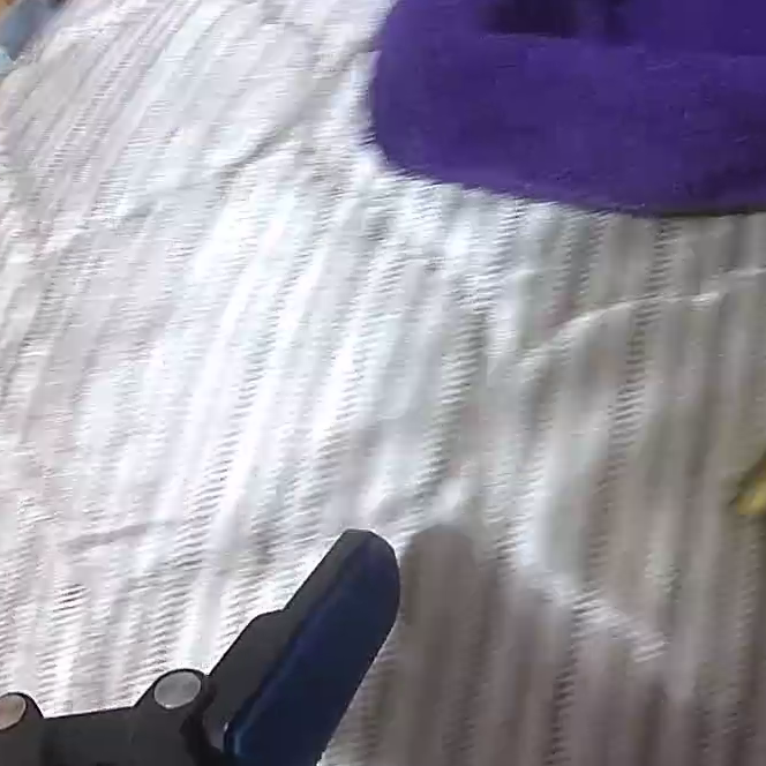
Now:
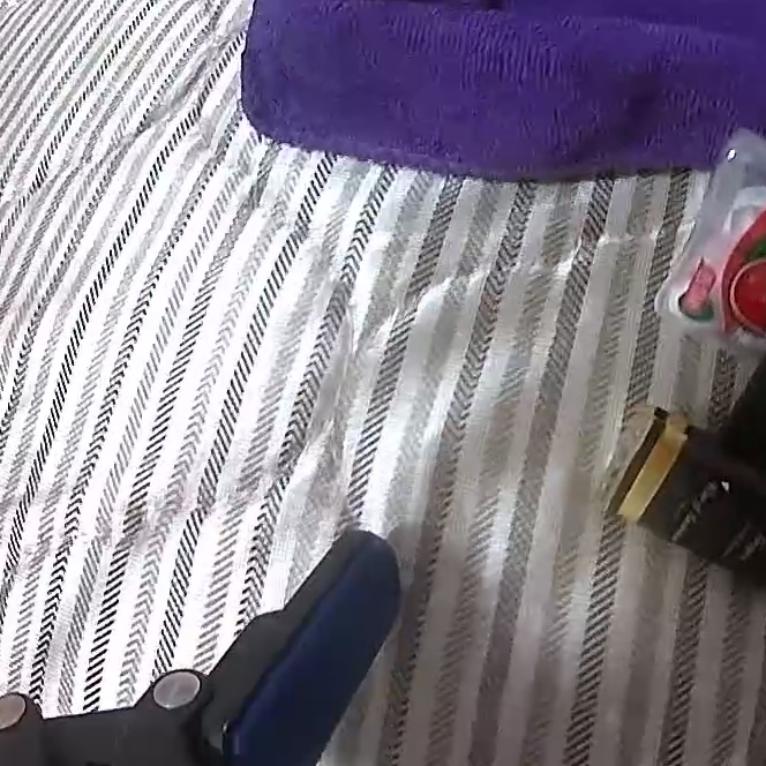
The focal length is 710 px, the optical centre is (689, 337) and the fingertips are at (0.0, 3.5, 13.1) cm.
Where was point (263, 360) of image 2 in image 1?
[402, 390]
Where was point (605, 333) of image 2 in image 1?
[748, 363]
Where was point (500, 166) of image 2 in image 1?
[636, 201]
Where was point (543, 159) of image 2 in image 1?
[682, 195]
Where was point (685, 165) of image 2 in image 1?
out of view
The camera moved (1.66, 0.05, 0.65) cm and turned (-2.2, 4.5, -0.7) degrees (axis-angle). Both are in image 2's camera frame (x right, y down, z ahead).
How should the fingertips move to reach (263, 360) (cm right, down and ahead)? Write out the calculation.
Same point in image 1: (402, 390)
Lens distortion: too large to triangulate
Depth ≈ 12.2 cm
Right of the camera ≈ -8.4 cm
Down from the camera ≈ 0.4 cm
From the fingertips = (right, down, depth) − fingertips = (-8.4, 0.4, 12.2) − (0.0, 3.5, 13.1) = (-8.4, -3.1, -0.9) cm
Between the fingers? no
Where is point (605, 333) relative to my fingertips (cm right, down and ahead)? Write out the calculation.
Same point in image 1: (748, 363)
Lens distortion: small
Without the rotation = (748, 363) rotated by (2.2, -4.5, 0.7) degrees = (692, 336)
Shift in x = 692 − 605 = 87 px
Pixels from centre = 692 − 689 = 3 px
Depth = (focal length × move right − pixels from centre × move ahead) ÷ shift = (710 × 1.66 − 3 × 0.65) ÷ 87 = (1178.6 − 1.95) ÷ 87 = 1176.65 ÷ 87 = 13.5 cm
Right of the camera = (x − centre x) × depth ÷ focal length = (605 − 689) × 13.5 ÷ 710 = -1.6 cm
Down from the camera = (y − centre y) × depth ÷ focal length = (333 − 337) × 13.5 ÷ 710 = -0.1 cm
From the fingertips = (right, down, depth) − fingertips = (-1.6, -0.1, 13.5) − (0.0, 3.5, 13.1) = (-1.6, -3.6, 0.4) cm
Between the fingers? no
